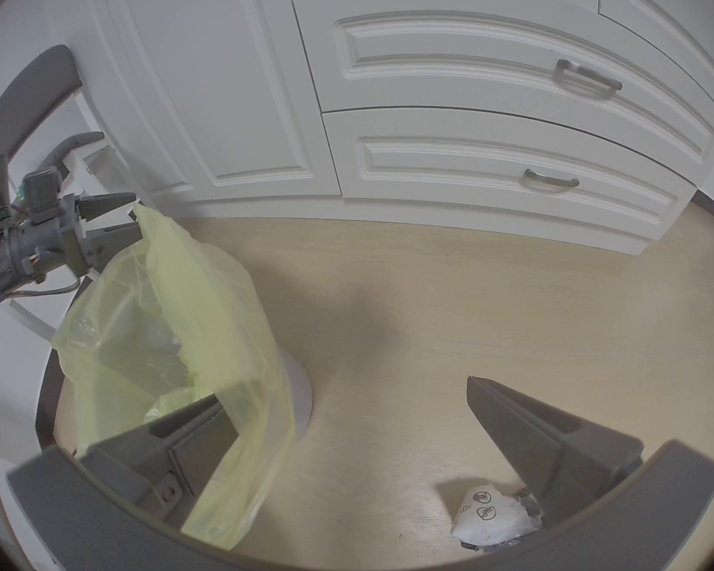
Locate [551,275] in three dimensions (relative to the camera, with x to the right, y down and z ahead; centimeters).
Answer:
(40.2, -1.5, 37.0)

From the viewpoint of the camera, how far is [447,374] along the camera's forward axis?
1.067 ft

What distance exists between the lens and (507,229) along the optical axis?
425 millimetres

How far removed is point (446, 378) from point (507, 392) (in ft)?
0.95

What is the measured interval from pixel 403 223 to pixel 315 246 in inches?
8.32

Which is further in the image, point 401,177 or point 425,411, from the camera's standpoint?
point 401,177

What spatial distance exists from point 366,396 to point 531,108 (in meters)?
0.50

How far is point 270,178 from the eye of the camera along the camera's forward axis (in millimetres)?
453

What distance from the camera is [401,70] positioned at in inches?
8.70

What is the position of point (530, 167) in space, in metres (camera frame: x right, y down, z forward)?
(0.293, -0.194, 0.285)

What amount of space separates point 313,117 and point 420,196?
24.7cm

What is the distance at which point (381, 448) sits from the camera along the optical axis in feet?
0.94

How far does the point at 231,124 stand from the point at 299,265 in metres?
0.33

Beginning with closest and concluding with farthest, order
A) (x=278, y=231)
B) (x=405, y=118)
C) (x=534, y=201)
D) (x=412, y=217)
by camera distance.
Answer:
1. (x=405, y=118)
2. (x=534, y=201)
3. (x=412, y=217)
4. (x=278, y=231)

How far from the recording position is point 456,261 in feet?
1.40

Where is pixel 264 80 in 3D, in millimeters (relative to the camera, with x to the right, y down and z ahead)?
(-151, -328, 260)

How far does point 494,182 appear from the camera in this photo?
335 millimetres

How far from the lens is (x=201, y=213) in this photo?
25.13 inches

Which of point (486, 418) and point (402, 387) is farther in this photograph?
point (402, 387)

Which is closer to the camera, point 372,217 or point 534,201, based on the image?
point 534,201

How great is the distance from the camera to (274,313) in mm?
432

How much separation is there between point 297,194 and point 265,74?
26.2 cm

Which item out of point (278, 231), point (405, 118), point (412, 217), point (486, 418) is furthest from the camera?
point (278, 231)
